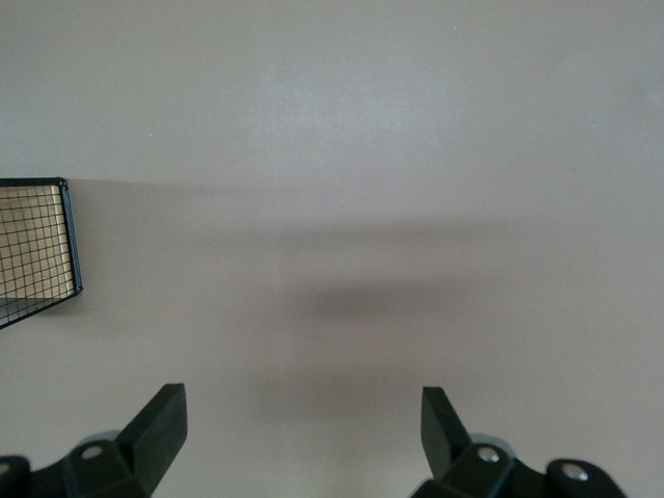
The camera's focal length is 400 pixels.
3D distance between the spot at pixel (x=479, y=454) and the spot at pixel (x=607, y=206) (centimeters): 49.7
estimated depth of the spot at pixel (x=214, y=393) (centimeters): 56.7
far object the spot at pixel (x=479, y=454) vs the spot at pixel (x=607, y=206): spot at pixel (x=607, y=206)
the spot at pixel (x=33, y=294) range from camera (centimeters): 50.4
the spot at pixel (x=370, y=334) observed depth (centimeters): 53.6
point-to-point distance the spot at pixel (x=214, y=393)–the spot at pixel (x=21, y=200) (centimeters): 34.8
